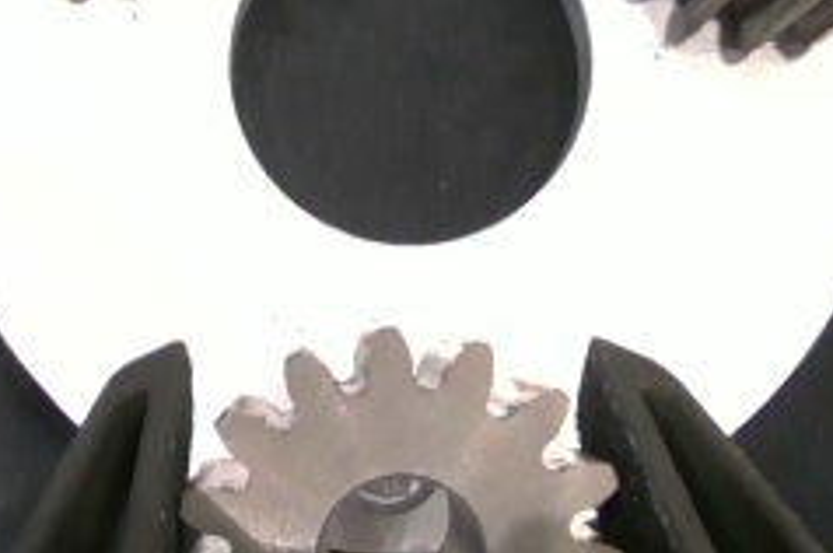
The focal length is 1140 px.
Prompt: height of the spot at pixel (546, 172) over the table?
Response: Its height is 0.000 meters.

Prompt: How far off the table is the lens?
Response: It's 0.166 meters up.

